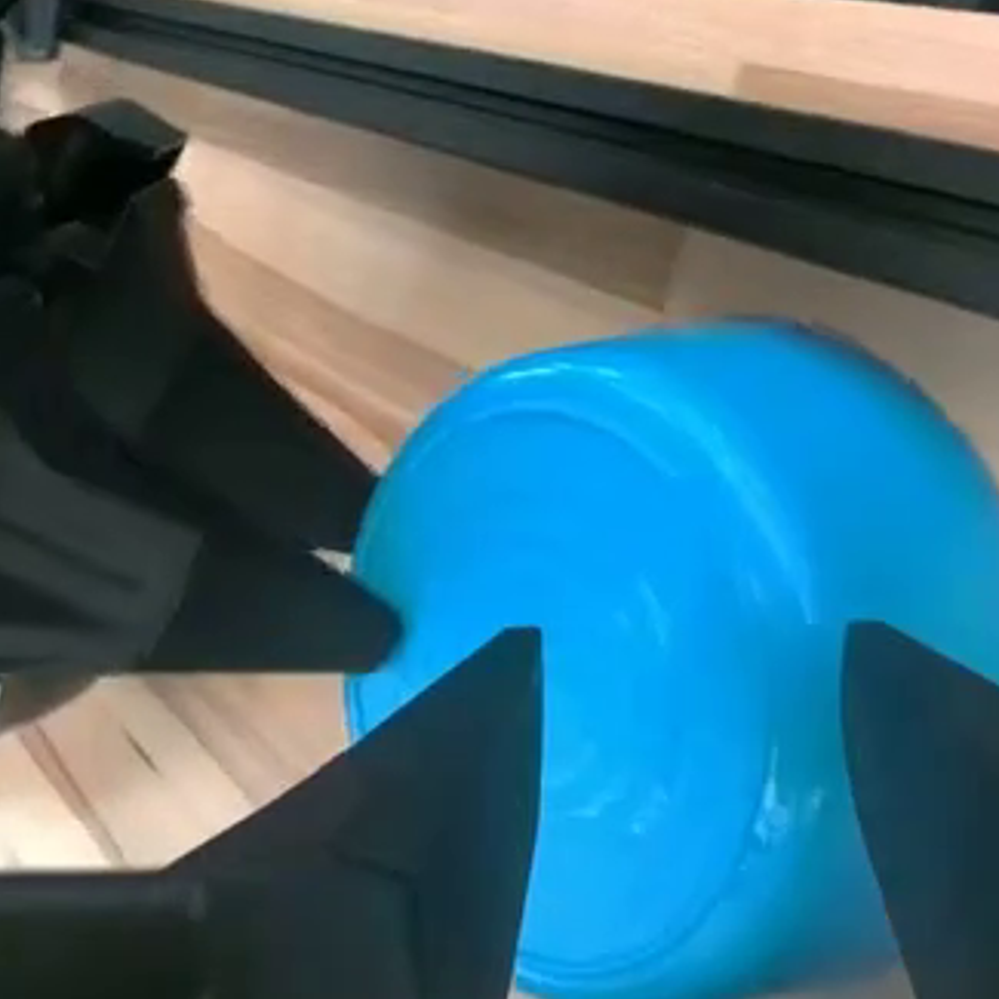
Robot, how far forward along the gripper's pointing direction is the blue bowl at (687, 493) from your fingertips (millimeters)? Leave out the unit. 23
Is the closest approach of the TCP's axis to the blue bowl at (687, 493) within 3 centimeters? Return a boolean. true
